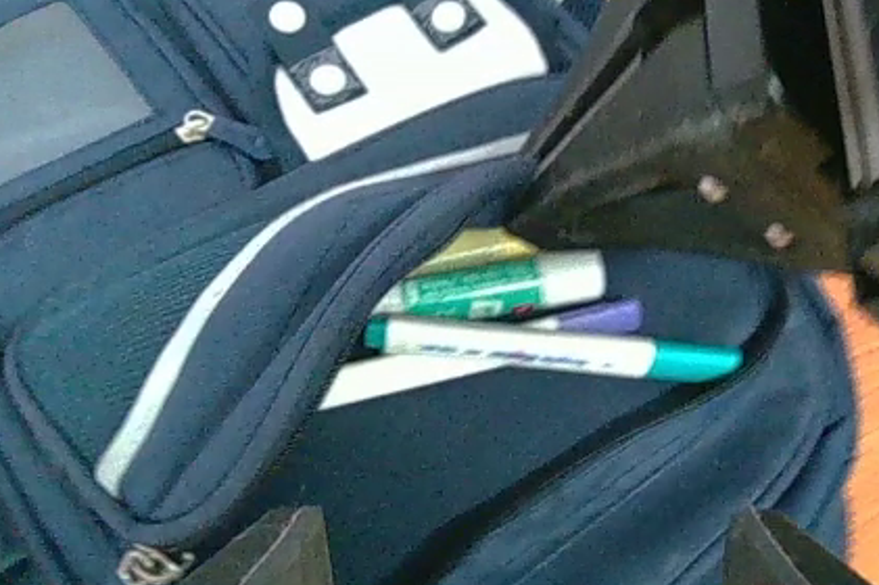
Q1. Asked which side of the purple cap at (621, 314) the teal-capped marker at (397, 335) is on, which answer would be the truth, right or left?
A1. Left.

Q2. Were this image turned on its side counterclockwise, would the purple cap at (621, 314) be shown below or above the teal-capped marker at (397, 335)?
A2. Above.

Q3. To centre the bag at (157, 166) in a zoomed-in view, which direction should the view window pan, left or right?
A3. Left.

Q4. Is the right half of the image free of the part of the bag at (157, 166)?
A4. Yes.

